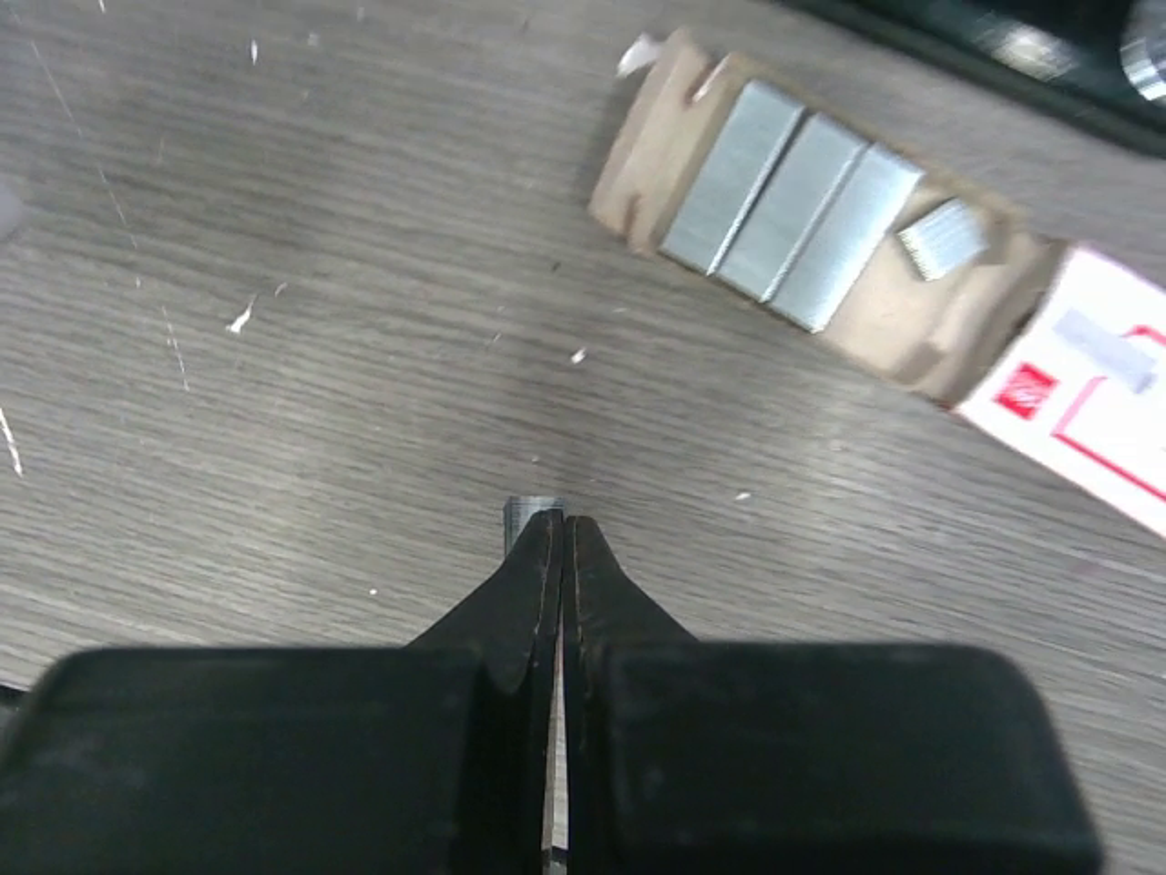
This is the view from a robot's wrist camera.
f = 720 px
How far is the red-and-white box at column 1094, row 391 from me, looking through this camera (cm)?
About 14.1 cm from the camera.
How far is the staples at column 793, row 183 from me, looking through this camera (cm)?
About 14.2 cm from the camera.
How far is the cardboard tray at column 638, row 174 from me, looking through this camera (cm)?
About 14.6 cm from the camera.
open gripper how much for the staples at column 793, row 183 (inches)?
Around 0.5 in, I'd say.
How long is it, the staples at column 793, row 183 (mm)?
Approximately 36 mm.
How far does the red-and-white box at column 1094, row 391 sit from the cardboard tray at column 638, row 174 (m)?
It's about 0.101 m.
